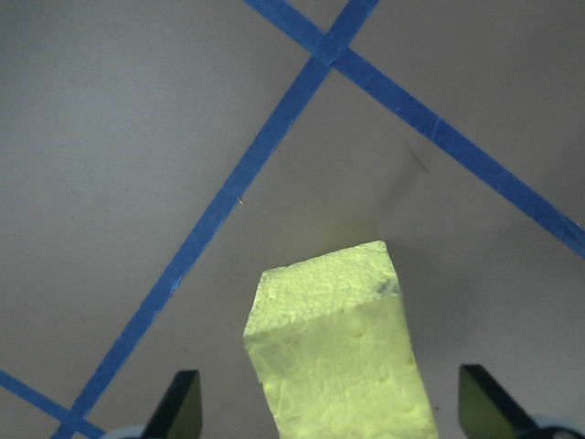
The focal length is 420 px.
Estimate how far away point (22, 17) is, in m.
0.177
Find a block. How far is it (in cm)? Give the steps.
Position in the image: (327, 340)
Opposite edges: (258, 377), (409, 338)
Size in pixels = √((409 − 258)² + (377 − 338)²) = 156 px
Actual size ≈ 5.4 cm
Distance = focal length × actual size / size in pixels = 420 × 5.4 / 156 = 14.5 cm
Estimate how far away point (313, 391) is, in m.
0.150
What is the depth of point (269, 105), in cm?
18.2
